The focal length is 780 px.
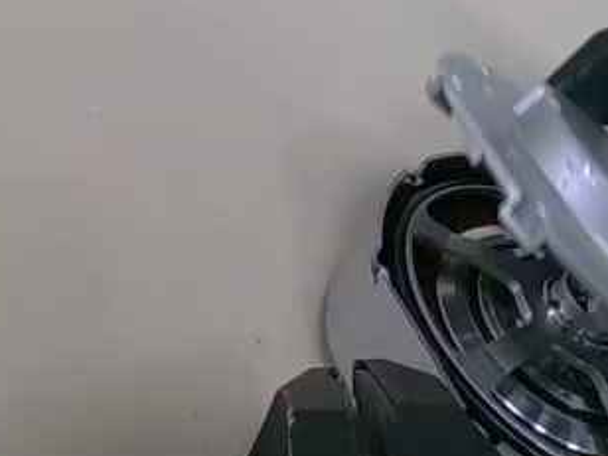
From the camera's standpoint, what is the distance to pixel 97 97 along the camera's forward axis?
174 millimetres

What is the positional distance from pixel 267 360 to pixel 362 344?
0.018 metres

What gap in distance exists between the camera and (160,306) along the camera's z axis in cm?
14.5

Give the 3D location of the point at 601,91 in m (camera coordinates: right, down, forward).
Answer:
(0.060, -0.027, 0.163)

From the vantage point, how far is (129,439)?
0.411ft

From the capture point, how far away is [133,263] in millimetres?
148

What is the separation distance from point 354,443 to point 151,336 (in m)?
0.073

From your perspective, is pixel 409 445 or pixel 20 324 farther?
pixel 20 324

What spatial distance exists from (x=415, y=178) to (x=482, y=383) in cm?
4.4

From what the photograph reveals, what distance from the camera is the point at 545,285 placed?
0.144 metres

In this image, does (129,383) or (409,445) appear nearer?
(409,445)

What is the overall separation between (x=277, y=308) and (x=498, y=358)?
0.148 ft

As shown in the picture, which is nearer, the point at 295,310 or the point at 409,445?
the point at 409,445

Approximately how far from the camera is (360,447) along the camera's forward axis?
7.4 cm

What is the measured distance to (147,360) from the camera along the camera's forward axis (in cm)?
13.7

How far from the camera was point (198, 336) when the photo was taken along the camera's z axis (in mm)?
144

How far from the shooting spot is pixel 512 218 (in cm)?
12.9

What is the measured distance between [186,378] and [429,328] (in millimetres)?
44

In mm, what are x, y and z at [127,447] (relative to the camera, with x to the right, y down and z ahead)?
(-29, 36, 124)

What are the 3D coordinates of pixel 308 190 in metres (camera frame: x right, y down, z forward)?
(0.001, -0.009, 0.185)

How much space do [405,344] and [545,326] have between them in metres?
0.025
